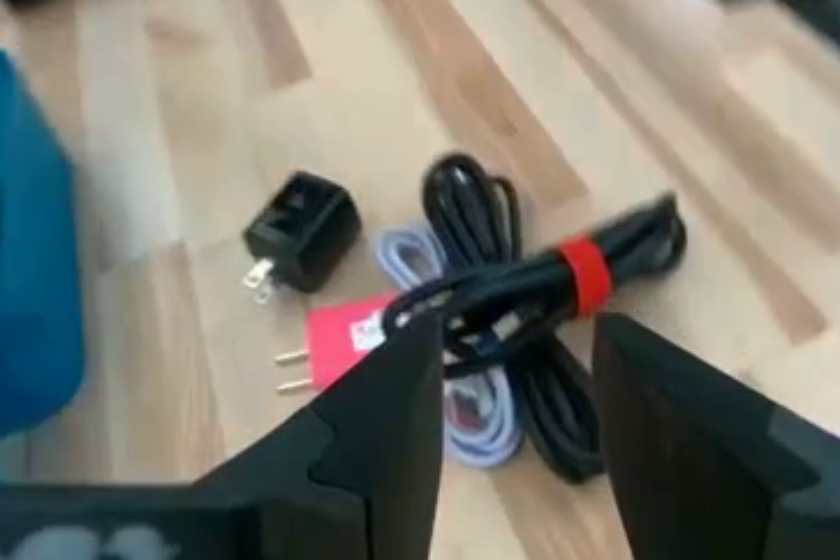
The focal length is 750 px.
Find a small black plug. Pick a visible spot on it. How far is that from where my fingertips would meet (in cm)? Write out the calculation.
Where the fingertips would meet: at (526, 348), depth ≈ 11.0 cm
Small black plug: at (304, 225), depth ≈ 30.6 cm
Ahead = object depth − fingertip depth = 30.6 − 11.0 = 19.6 cm
Right of the fingertips ≈ -7.2 cm
Down from the fingertips ≈ -1.6 cm
Straight-line distance = √(ahead² + right² + down²) = √(19.6² + (-7.2)² + (-1.6)²) = 20.9 cm
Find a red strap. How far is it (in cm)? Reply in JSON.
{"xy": [581, 255], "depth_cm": 25.6}
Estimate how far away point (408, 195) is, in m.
0.350
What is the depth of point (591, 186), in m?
0.333
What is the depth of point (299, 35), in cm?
44.8
